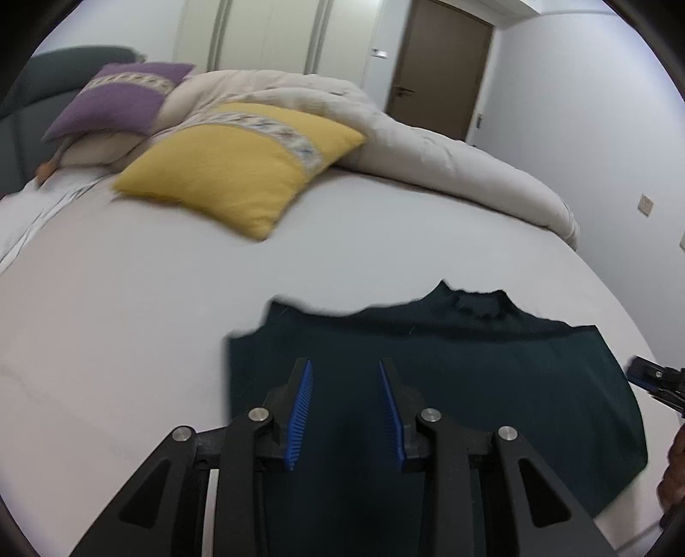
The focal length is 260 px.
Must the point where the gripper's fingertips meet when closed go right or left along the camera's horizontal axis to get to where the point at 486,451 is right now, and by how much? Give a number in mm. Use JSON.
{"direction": "right", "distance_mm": 45}

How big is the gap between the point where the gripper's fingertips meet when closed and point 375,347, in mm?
90

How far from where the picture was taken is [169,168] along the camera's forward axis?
13.21 inches

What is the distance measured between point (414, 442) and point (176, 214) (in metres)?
0.442

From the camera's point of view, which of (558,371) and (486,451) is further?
(558,371)

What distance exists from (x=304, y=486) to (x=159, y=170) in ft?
1.621

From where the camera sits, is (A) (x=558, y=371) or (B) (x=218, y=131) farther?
(B) (x=218, y=131)

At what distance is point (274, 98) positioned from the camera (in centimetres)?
50.5

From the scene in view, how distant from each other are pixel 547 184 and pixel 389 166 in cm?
149.2

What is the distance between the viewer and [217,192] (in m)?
0.325

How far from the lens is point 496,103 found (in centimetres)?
161.5

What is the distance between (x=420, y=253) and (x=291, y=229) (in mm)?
187

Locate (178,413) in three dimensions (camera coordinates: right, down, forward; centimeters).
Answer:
(-11.7, 8.4, 14.7)

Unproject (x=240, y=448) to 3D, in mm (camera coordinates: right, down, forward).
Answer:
(-29, 43, 61)

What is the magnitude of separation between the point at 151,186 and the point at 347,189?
1.277 ft

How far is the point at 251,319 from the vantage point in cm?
22.7

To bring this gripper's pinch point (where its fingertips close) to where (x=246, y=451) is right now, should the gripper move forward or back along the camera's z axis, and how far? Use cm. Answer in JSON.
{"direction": "back", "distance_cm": 7.1}

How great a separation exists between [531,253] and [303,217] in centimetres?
47.4

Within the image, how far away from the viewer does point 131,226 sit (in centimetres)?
31.0

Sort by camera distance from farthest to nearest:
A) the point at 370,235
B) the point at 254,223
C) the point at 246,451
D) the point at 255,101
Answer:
the point at 255,101
the point at 370,235
the point at 254,223
the point at 246,451

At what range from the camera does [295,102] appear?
50.4 cm

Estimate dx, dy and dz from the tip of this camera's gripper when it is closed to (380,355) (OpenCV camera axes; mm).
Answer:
(31, 15, 79)

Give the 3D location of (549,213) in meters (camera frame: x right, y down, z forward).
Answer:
(0.623, -0.248, 0.582)

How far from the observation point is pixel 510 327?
266 millimetres

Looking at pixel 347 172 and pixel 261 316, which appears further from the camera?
pixel 347 172

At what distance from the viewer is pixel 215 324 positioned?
21.4cm

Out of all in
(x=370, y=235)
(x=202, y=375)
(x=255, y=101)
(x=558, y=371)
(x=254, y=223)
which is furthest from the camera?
(x=255, y=101)
